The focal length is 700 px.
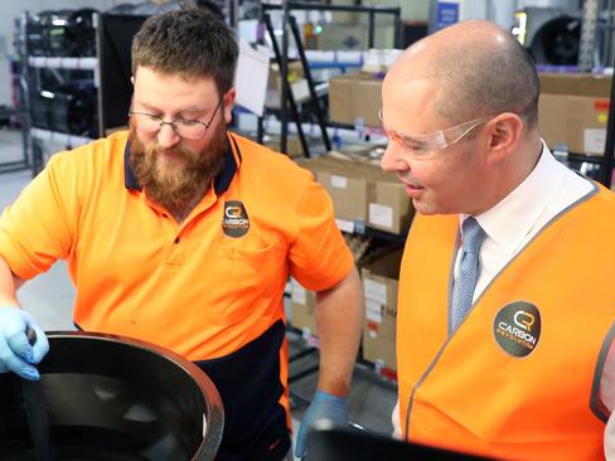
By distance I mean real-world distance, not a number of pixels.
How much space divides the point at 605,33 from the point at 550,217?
241 inches

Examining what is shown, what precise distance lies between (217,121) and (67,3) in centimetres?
1147

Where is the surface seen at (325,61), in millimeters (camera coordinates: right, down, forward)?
(113, -1062, 4415)

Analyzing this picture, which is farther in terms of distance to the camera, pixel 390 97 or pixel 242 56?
pixel 242 56

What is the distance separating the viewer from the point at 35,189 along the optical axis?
1.52m

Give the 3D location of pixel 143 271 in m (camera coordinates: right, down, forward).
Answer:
(-0.36, 0.09, 1.50)

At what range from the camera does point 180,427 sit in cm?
110

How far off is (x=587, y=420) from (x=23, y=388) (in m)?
0.91

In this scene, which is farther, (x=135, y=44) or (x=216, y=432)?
(x=135, y=44)

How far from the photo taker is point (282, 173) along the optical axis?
166 cm

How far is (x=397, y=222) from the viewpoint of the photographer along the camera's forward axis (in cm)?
308

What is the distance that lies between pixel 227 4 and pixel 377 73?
1176 millimetres

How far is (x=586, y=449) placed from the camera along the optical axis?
1.14m

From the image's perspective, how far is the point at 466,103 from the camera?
1.10 m

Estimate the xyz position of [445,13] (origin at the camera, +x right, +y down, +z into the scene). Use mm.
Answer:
(706, -1115, 3649)

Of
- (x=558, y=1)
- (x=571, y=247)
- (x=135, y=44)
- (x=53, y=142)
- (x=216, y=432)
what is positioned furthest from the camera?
(x=558, y=1)

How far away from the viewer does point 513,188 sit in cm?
121

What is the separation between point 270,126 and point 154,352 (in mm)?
4786

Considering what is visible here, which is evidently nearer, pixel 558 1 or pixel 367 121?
pixel 367 121

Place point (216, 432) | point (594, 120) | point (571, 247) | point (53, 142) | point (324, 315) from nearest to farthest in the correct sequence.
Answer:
point (216, 432) → point (571, 247) → point (324, 315) → point (594, 120) → point (53, 142)

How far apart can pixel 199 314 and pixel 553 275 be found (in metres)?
0.74

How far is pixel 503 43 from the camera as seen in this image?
44.4 inches

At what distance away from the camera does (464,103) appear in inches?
43.5
